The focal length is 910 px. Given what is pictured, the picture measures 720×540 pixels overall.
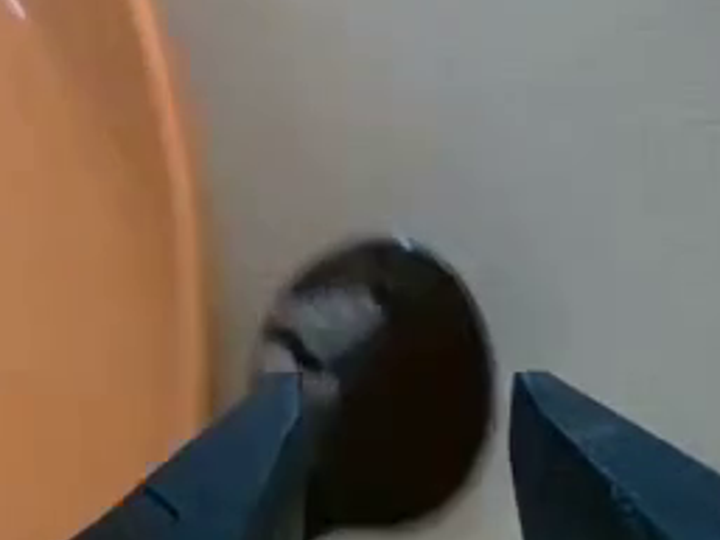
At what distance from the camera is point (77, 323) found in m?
0.161

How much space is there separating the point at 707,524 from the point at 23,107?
0.134 meters

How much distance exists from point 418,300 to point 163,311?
4.4 centimetres

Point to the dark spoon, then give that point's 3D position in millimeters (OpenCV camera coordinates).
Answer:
[393, 418], at (5, 22, 137)

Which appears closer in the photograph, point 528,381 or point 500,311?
point 528,381

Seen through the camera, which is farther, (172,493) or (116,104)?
(116,104)

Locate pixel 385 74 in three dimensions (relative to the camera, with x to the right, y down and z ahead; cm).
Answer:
(0.4, -3.1, 14.3)

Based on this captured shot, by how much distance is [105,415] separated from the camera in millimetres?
161

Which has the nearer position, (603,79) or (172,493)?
(172,493)

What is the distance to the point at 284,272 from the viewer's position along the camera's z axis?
151 millimetres

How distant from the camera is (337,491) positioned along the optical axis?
5.43 inches

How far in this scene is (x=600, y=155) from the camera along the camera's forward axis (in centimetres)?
13.2

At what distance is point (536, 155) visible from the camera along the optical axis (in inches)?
5.32

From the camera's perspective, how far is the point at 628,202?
0.429ft

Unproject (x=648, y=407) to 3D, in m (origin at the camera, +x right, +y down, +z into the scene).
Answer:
(0.042, 0.020, 0.133)

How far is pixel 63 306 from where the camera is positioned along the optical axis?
0.532 feet

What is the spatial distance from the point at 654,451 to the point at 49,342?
0.116m
